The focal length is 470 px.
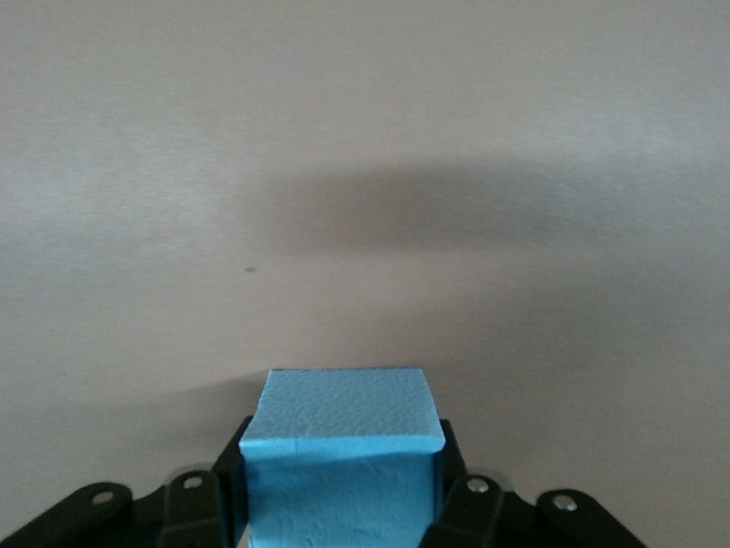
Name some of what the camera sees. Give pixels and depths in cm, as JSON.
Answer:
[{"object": "block", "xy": [339, 465], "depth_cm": 13.0}]

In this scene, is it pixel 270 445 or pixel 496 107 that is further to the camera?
pixel 496 107

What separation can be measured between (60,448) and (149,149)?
0.370 feet

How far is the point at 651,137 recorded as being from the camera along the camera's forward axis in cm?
16.9

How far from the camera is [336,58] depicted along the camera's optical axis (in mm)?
159

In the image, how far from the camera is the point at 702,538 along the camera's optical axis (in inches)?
7.54

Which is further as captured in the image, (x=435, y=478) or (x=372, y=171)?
(x=372, y=171)

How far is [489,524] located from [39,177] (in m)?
0.171

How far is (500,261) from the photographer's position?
0.171 meters

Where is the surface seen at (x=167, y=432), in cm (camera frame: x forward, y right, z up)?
(17.1, -7.3, -5.8)

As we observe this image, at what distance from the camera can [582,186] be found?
0.169 metres

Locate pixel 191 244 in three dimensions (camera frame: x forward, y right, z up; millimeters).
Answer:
(163, -60, 10)

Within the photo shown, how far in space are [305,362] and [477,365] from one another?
6.5cm

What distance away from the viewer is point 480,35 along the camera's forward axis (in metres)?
0.161

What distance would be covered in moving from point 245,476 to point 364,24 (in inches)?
5.82

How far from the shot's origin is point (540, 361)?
177mm

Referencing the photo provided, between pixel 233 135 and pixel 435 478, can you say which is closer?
pixel 435 478

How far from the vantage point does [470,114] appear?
16.4 centimetres
